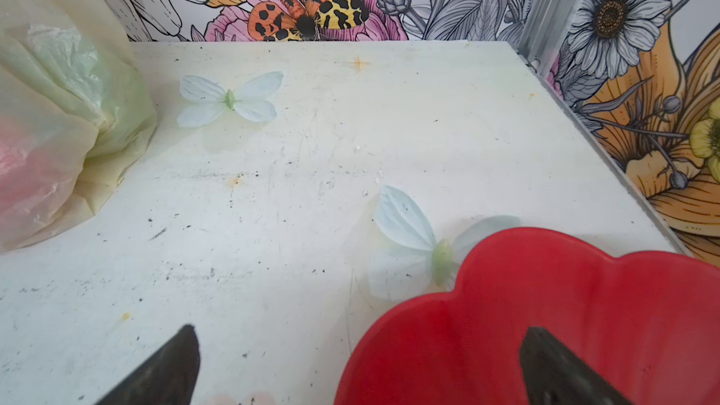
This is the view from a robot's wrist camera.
> What three-part shift, in the hand's frame, reaches the red flower-shaped plate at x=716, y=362?
6.5 inches to the right, then 2.3 inches down, then 1.3 inches forward
